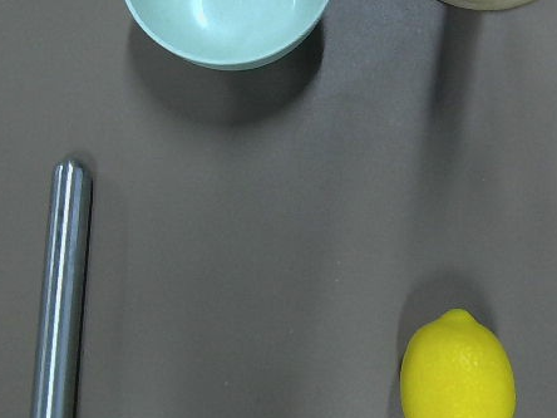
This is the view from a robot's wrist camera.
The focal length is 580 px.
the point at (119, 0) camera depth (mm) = 413
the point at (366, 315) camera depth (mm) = 374
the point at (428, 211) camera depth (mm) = 379
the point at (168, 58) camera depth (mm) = 405
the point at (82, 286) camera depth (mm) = 380
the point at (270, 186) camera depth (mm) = 389
